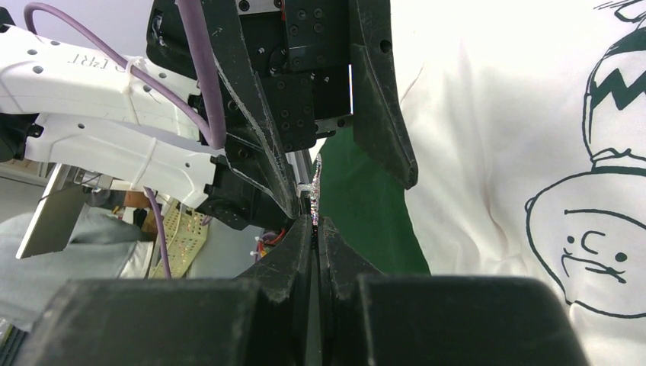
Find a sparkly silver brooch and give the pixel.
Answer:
(315, 186)

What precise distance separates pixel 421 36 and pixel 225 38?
0.318 m

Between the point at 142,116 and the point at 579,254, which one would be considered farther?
the point at 142,116

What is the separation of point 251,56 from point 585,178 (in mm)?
229

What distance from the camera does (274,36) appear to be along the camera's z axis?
193 millimetres

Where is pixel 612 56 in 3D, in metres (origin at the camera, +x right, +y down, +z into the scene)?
(0.202, -0.087, 0.226)

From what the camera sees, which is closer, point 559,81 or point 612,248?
point 612,248

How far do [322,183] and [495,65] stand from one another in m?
0.269

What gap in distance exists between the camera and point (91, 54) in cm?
30.0

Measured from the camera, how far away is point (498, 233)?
0.821 ft

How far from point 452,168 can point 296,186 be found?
198 mm

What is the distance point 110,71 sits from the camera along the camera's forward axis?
0.296 m

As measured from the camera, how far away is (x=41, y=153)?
0.351m

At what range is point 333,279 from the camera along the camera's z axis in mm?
76

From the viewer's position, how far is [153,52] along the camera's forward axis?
0.256 m

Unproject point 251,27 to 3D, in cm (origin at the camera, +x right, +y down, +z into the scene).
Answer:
(-3.9, -8.7, 18.5)

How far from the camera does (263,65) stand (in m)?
0.195
